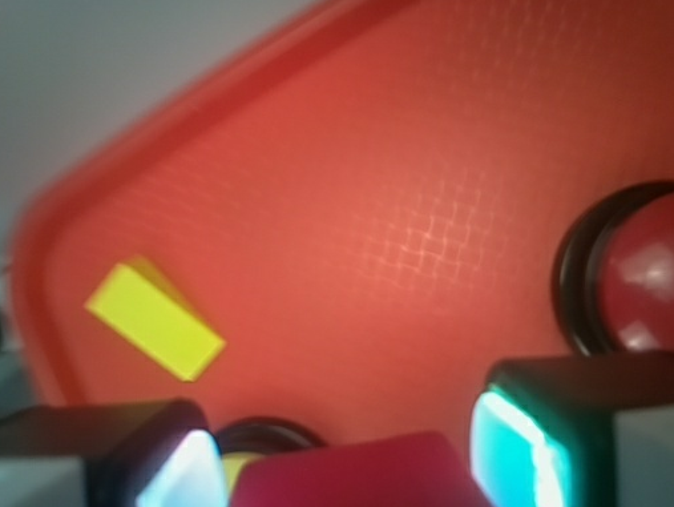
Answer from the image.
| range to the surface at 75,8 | 267 mm |
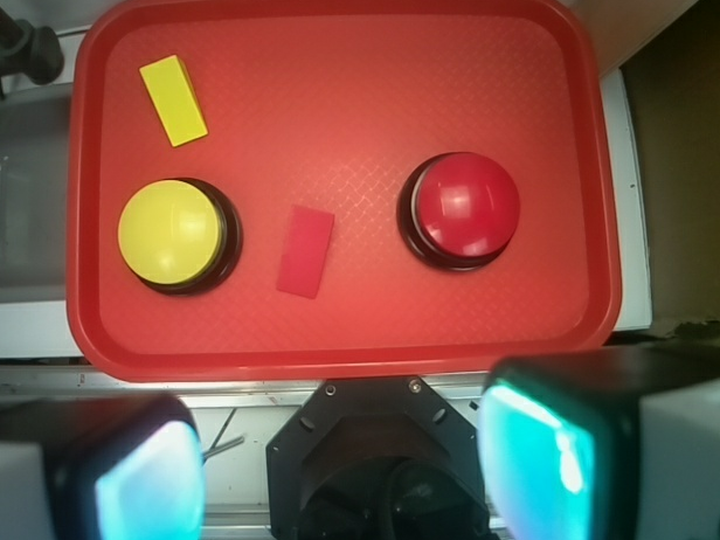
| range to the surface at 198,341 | 282 mm |
